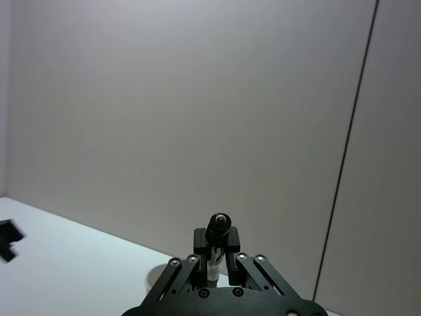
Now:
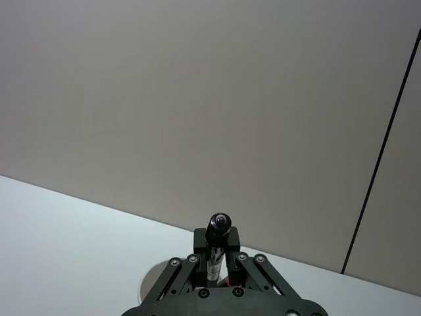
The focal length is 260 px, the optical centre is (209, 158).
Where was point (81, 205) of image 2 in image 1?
[99, 234]
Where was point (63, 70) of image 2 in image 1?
[104, 125]
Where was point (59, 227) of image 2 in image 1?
[81, 248]
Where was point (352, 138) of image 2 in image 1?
[315, 188]
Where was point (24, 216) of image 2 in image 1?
[53, 237]
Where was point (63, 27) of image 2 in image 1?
[110, 97]
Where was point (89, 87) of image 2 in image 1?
[122, 139]
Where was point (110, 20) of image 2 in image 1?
[145, 94]
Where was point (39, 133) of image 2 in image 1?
[75, 172]
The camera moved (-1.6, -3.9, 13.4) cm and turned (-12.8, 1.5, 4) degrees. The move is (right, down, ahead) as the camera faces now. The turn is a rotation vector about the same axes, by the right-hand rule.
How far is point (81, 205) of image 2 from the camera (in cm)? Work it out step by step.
Same point in image 1: (99, 234)
Lens distortion: small
Corrected for the turn = (99, 234) rotated by (12.8, -1.5, -4) degrees = (99, 182)
Disparity in y = 182 − 205 = -23 px
Pixels from centre = 182 − 158 = 24 px
Depth = (focal length × move down − pixels from centre × move ahead) ÷ disparity = (260 × (-3.9) − 24 × 13.4) ÷ (-23) = (-1014 − 321.6) ÷ (-23) = -1335.6 ÷ (-23) = 58.1 cm
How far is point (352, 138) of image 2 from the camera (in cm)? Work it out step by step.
Same point in image 1: (315, 188)
Lens distortion: small
Corrected for the turn = (315, 188) rotated by (12.8, -1.5, -4) degrees = (307, 123)
Disparity in x = 307 − 352 = -45 px
Pixels from centre = 307 − 209 = 98 px
Depth = (focal length × move right − pixels from centre × move ahead) ÷ disparity = (260 × (-1.6) − 98 × 13.4) ÷ (-45) = (-416 − 1313.2) ÷ (-45) = -1729.2 ÷ (-45) = 38.4 cm
